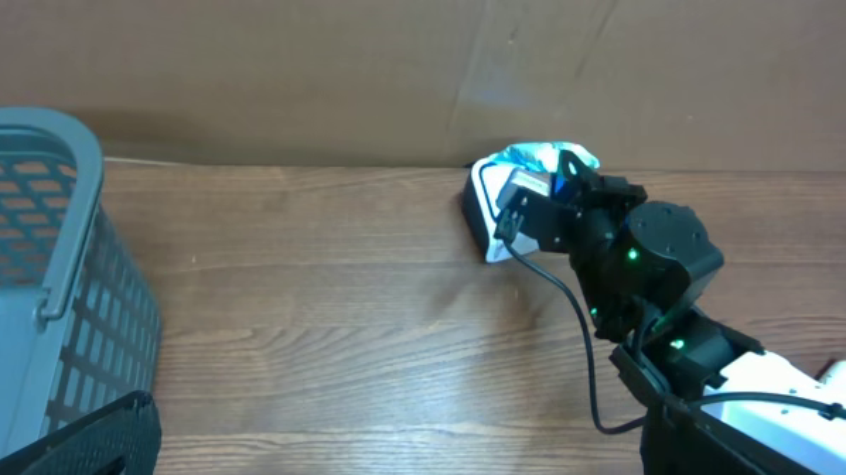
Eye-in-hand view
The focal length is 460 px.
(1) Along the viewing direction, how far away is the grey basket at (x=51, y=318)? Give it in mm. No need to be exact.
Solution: 295 mm
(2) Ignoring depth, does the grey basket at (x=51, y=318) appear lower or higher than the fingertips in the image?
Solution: higher
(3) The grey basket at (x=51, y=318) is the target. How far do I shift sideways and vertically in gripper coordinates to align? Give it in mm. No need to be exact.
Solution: 224 mm left / 94 mm down
